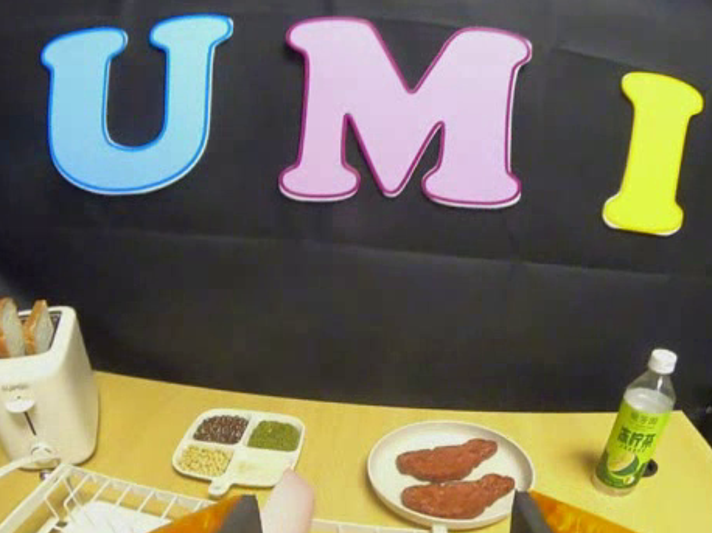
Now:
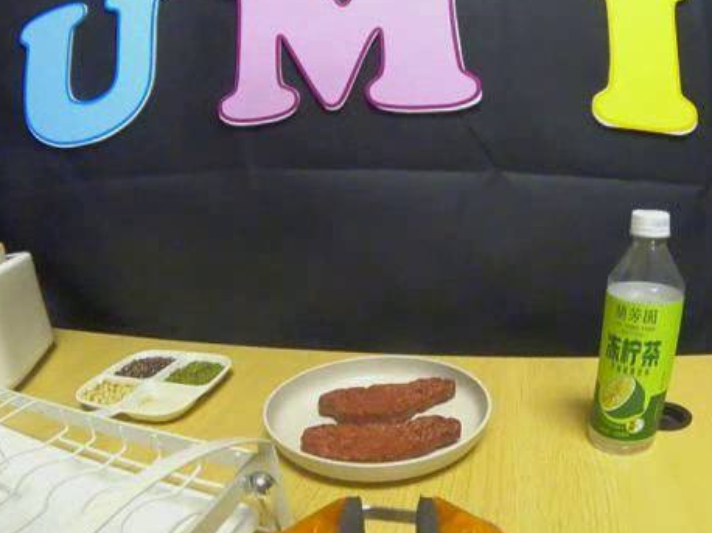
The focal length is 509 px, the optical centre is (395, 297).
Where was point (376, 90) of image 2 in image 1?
[432, 183]
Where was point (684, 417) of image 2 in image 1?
[654, 466]
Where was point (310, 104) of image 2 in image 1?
[368, 188]
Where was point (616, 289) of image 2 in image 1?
[630, 397]
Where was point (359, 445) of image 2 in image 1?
[450, 501]
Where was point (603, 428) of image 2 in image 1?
[606, 479]
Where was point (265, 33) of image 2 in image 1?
[331, 108]
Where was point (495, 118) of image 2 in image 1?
[523, 212]
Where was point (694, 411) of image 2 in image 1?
[657, 461]
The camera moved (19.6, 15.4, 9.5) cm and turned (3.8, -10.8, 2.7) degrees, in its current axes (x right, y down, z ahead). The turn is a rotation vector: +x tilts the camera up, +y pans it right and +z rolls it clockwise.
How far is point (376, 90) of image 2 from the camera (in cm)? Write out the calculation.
Match in image 1: (432, 183)
Lens distortion: too large to triangulate
Depth by eye ≈ 59.2 cm
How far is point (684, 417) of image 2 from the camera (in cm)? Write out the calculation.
Match in image 1: (654, 466)
Lens distortion: too large to triangulate
Depth by eye ≈ 39.8 cm
